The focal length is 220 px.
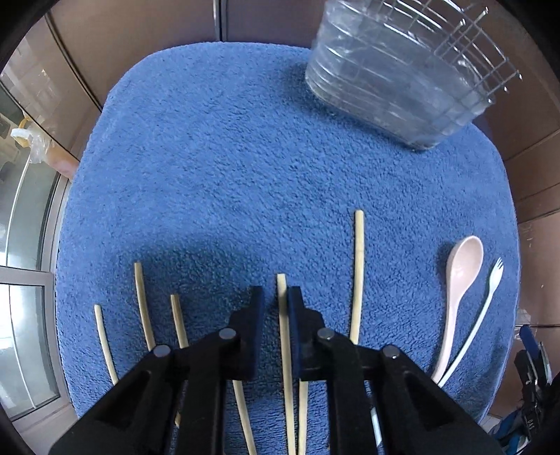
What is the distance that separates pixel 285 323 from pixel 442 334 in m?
0.15

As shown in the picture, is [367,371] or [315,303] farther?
[315,303]

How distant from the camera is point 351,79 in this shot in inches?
4.48

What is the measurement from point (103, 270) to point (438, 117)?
268mm

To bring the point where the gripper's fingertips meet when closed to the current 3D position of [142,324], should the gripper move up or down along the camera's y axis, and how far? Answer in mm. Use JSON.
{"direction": "down", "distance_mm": 22}

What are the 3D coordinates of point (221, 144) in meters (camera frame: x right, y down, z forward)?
(-0.039, -0.063, 0.136)

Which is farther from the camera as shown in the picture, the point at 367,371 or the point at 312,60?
the point at 312,60

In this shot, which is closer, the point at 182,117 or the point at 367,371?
the point at 367,371

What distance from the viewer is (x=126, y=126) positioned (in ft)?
0.43

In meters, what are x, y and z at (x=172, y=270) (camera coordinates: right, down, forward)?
(-0.064, 0.021, 0.119)

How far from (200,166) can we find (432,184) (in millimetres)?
194

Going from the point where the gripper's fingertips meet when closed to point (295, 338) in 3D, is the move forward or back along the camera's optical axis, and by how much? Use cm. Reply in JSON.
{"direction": "back", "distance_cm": 4.9}

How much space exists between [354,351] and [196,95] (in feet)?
0.66

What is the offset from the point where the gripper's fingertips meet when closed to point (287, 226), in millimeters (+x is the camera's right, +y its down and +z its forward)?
(7, -40, 1)

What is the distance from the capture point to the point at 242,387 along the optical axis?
0.11 metres

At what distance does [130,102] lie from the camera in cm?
13.4

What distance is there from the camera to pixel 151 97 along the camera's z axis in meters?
0.14

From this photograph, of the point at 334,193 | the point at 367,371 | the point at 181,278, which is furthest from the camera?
the point at 334,193

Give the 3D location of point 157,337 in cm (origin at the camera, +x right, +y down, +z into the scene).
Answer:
(-7.5, 6.5, 10.9)

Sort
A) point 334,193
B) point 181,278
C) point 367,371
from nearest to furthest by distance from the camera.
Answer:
point 367,371
point 181,278
point 334,193

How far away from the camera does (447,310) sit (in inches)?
5.17

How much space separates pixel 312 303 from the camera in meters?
0.13

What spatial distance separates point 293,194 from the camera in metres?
0.14

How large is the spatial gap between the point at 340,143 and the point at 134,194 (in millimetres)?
153

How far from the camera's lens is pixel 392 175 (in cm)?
14.9

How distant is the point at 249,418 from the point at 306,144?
0.646ft

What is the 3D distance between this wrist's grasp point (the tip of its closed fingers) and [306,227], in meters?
0.04
